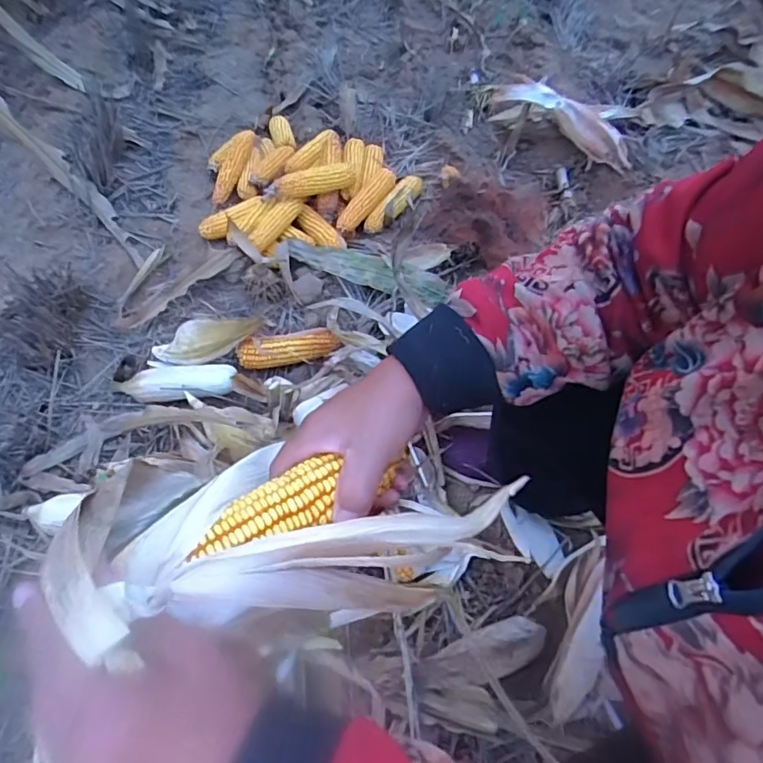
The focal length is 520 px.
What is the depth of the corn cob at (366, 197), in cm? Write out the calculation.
Edge pixels: (392, 171), (339, 231)
Physical size: about 17.5 cm
Size in the image = sqrt((392 - 339)^2 + (231 - 171)^2) = 80 px
Depth = focal length * physical size / size in the image = 520 * 17.5 / 80 = 113.8 cm
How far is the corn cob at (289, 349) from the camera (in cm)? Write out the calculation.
Edge pixels: (236, 355), (340, 341)
Physical size: about 18.8 cm
Size in the image = sqrt((340 - 236)^2 + (355 - 341)^2) = 105 px
Depth = focal length * physical size / size in the image = 520 * 18.8 / 105 = 93.1 cm
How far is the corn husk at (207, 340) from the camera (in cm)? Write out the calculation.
Edge pixels: (151, 351), (263, 322)
Physical size: about 20.0 cm
Size in the image = sqrt((263 - 151)^2 + (351 - 322)^2) = 116 px
Depth = focal length * physical size / size in the image = 520 * 20.0 / 116 = 89.7 cm
